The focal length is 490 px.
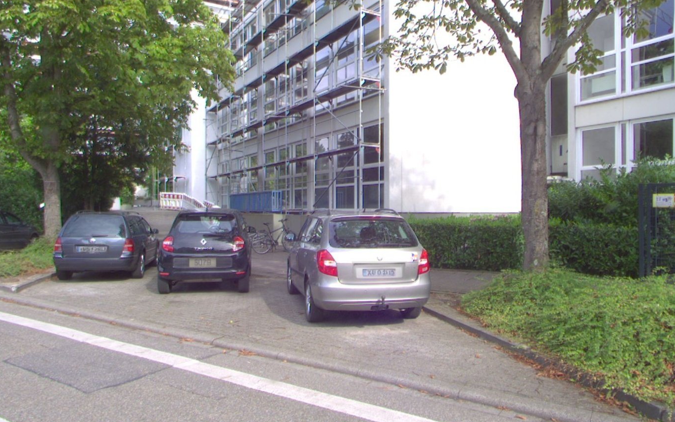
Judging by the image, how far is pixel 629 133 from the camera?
618 inches

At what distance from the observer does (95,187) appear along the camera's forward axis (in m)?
20.5

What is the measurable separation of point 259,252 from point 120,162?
8.34 metres

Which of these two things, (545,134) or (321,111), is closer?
(545,134)

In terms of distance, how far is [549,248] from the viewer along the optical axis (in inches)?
264

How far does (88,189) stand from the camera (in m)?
20.4

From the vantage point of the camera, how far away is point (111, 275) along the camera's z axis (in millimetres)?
11192

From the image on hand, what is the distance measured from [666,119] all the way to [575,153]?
307 cm

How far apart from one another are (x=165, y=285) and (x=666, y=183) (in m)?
10.6

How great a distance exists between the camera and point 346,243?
6080 mm

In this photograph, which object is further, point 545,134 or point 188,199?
point 188,199

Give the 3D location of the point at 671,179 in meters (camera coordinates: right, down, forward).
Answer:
(7.60, -0.69, 10.90)

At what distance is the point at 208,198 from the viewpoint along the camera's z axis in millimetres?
30872

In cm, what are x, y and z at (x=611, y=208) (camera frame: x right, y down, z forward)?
(598, -6, 1047)

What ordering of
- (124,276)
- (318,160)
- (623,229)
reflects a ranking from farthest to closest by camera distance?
(318,160)
(124,276)
(623,229)

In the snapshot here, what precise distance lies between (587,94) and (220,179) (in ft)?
71.0

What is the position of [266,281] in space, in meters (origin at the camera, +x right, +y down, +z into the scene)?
(-1.57, 1.48, 10.82)

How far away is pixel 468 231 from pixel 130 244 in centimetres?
761

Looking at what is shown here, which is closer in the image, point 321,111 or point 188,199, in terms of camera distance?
point 321,111

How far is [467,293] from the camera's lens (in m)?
8.87

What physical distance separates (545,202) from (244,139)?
21601 millimetres

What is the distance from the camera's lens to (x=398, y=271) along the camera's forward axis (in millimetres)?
6161

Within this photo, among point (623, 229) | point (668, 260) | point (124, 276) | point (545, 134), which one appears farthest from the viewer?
point (124, 276)
